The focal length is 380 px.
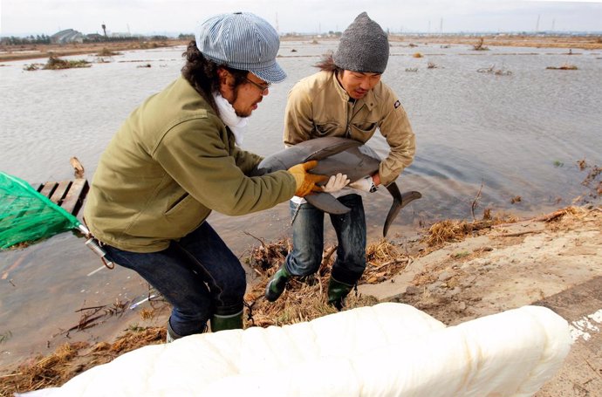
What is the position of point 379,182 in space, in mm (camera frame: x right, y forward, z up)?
(631, 3053, 126)

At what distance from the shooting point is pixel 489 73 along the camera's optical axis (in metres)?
18.2

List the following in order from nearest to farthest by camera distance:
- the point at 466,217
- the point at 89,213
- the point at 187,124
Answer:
the point at 187,124 < the point at 89,213 < the point at 466,217

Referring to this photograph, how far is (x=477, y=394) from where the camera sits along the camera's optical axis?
54.1 inches

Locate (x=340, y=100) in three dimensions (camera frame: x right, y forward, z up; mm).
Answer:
(280, 2697, 690)

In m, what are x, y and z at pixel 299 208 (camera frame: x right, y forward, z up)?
(-0.01, 2.87, -0.08)

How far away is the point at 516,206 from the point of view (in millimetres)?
5648

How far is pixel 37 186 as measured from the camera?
6.22 meters

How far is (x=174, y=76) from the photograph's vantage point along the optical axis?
18.4 meters

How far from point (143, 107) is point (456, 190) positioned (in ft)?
17.9

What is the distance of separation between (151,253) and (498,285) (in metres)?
2.62

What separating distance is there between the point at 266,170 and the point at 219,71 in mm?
904

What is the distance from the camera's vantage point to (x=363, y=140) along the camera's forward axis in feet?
9.80

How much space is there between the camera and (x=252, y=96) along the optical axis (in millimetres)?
1952

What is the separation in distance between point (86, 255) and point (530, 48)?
48.1m

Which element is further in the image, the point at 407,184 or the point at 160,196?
the point at 407,184

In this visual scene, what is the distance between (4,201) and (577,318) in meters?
5.95

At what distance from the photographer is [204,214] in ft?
6.91

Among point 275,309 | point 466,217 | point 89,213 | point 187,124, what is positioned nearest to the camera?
point 187,124

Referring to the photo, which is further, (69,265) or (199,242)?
(69,265)

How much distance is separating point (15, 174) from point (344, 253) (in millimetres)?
6557

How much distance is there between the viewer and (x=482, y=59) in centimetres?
2698

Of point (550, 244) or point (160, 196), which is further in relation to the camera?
point (550, 244)
